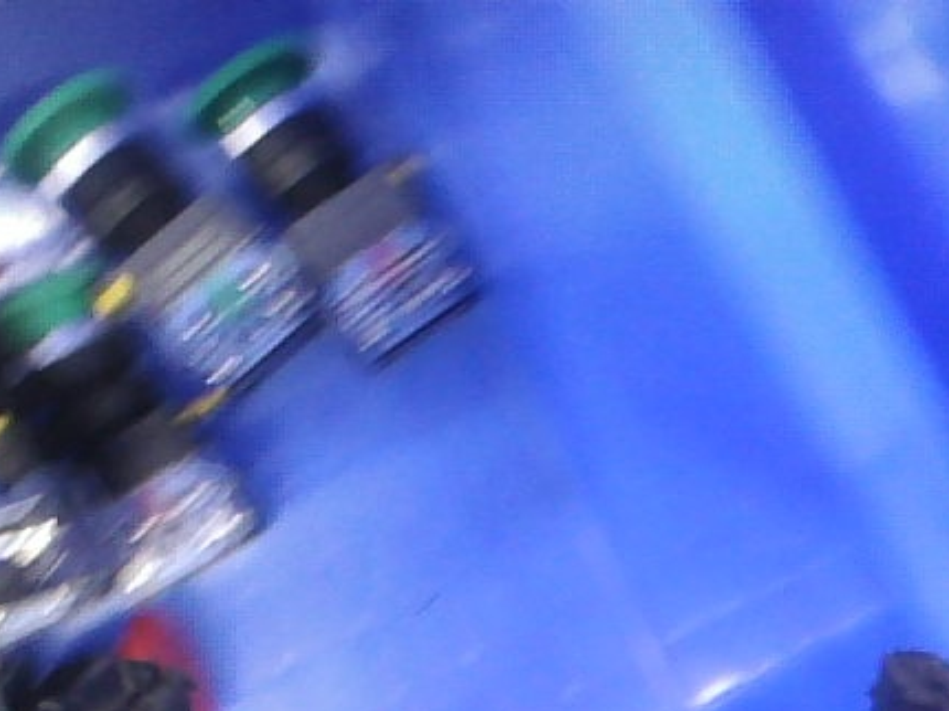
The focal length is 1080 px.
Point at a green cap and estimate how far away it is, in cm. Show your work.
Location: (89, 100)
Edges: (6, 167), (118, 78)
Apparent span = √((118 − 6)² + (167 − 78)²) = 143 px
True span ≈ 3.4 cm
Distance = focal length × true span / apparent span = 1080 × 3.4 / 143 = 25.7 cm
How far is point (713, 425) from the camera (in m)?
0.201
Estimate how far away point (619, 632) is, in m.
0.295
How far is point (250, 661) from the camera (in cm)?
28.4
